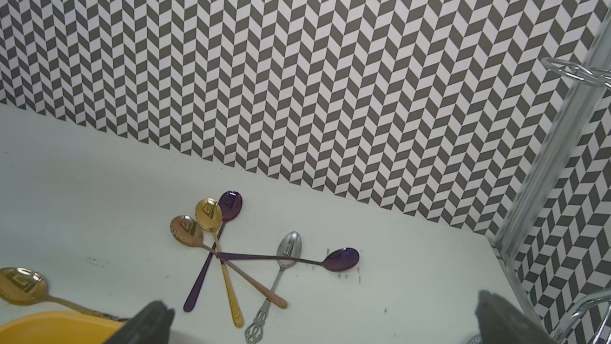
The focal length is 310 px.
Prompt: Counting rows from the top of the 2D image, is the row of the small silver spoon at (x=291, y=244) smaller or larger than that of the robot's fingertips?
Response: The row number is smaller for the small silver spoon at (x=291, y=244).

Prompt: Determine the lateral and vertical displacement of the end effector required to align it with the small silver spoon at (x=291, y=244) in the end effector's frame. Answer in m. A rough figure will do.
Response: Shift 0.02 m left and 0.29 m down.

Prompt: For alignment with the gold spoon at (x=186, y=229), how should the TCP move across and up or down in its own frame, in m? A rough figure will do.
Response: Go 0.18 m left and 0.25 m down.

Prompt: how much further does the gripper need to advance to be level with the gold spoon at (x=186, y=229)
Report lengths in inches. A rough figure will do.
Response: I'd say 12 in.

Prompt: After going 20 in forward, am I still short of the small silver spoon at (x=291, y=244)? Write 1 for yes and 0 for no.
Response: 0

